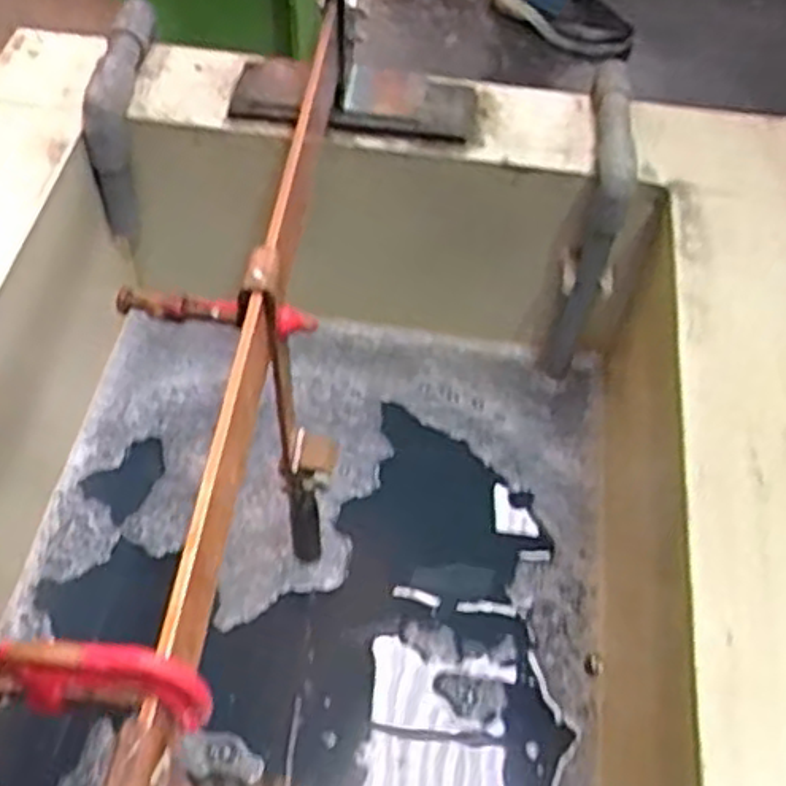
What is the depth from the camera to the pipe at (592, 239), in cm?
84.6
